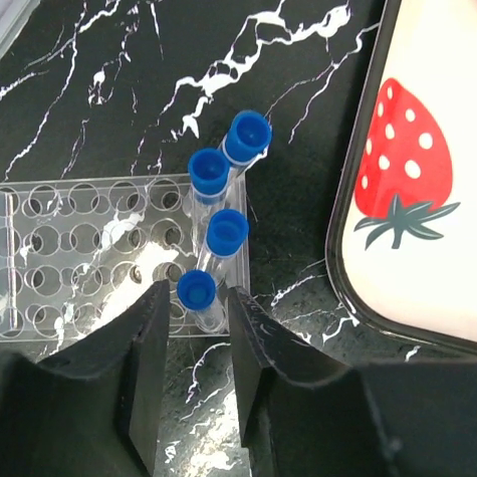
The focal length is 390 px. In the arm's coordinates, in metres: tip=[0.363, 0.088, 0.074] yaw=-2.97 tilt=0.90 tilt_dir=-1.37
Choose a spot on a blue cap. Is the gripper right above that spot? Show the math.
Blue cap: at (197, 286)
Where the gripper would land: (199, 295)
Offset right in the picture: about 0.001 m
Offset up in the picture: about 0.005 m
Picture right, in the arm's axes = (cos(yaw), sin(yaw)) = (cos(-2.97), sin(-2.97)) = (-0.985, -0.171)
Picture up, in the arm's axes = (-sin(yaw), cos(yaw)) = (0.171, -0.985)
Move = offset right * picture right + offset up * picture up = 0.001 * (-0.985, -0.171) + 0.005 * (0.171, -0.985) = (0.000, -0.005) m
Goal = tip + move = (0.363, 0.088) + (0.000, -0.005) = (0.363, 0.083) m
Distance to move = sqrt(0.000^2 + (-0.005)^2) = 0.005 m
Lined up (within 0.02 m)? 0.005 < 0.02, so yes
